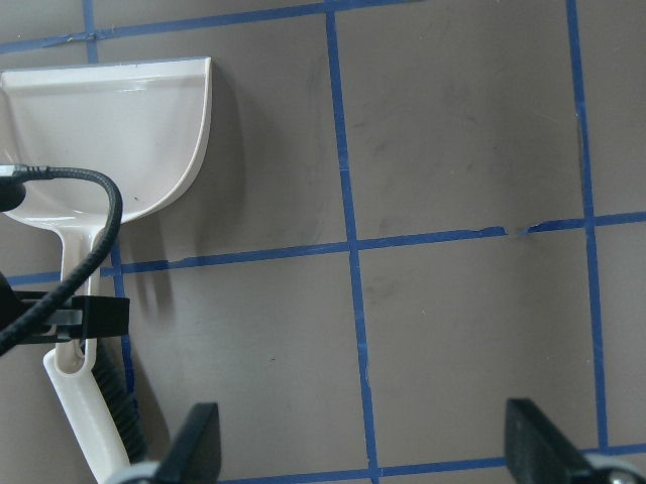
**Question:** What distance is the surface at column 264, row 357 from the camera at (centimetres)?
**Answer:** I'd say 48.2 cm.

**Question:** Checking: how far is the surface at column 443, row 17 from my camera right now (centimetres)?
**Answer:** The camera is 45.5 cm from the surface at column 443, row 17.

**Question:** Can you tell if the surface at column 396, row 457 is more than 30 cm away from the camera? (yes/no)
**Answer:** yes

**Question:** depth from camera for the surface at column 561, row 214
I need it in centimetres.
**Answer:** The surface at column 561, row 214 sits about 46.4 cm away.

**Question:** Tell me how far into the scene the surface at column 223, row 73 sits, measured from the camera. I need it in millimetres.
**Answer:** The surface at column 223, row 73 sits about 464 mm away.

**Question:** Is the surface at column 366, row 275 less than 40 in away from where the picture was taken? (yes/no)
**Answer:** yes

